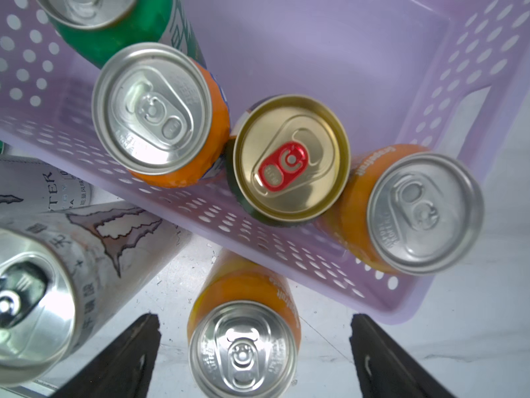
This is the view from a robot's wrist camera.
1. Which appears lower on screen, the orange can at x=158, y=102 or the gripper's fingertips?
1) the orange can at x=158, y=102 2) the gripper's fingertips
2
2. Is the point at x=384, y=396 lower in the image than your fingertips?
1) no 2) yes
2
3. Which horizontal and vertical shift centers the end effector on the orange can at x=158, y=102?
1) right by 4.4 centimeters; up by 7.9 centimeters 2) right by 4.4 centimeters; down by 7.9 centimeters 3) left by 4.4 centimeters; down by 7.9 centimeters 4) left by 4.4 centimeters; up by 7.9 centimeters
4
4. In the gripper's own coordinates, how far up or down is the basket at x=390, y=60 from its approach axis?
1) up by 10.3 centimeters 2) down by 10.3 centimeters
1
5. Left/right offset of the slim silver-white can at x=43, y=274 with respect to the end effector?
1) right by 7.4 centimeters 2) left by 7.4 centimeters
2
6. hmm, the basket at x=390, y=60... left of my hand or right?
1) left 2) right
2
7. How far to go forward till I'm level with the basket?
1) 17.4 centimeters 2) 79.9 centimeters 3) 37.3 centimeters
1
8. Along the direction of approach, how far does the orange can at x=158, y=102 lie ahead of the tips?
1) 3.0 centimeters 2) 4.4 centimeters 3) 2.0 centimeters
2
